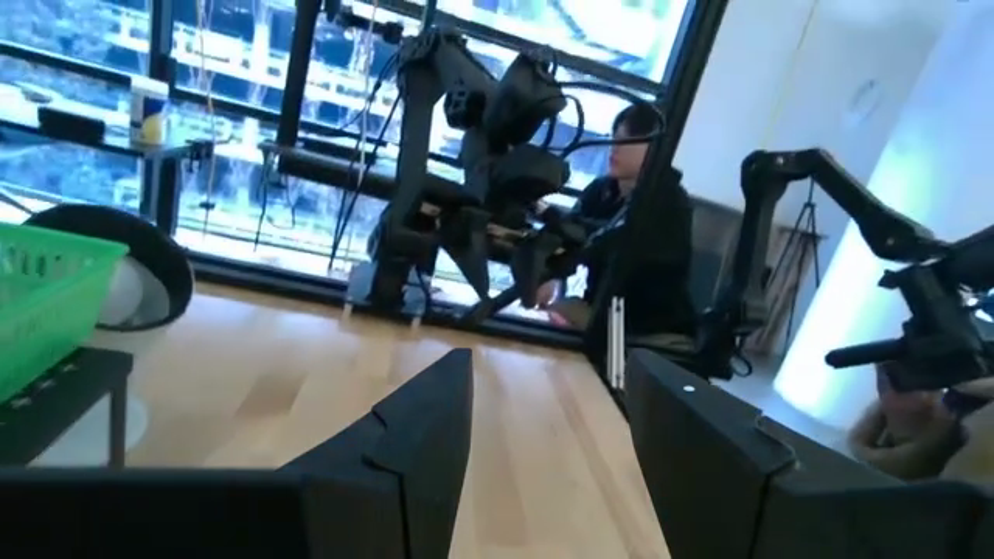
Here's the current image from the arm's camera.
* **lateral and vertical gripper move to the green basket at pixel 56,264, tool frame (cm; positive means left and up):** +25.4, -2.8
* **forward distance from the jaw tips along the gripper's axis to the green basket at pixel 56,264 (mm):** 162
